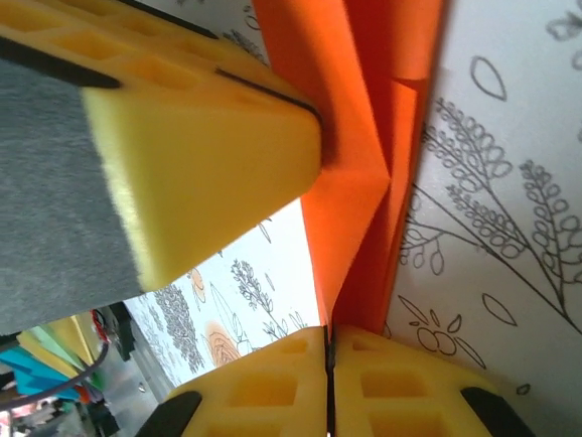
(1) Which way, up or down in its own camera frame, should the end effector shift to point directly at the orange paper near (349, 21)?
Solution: up
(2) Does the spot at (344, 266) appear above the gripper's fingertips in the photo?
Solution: yes
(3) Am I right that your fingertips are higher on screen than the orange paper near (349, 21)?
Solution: no
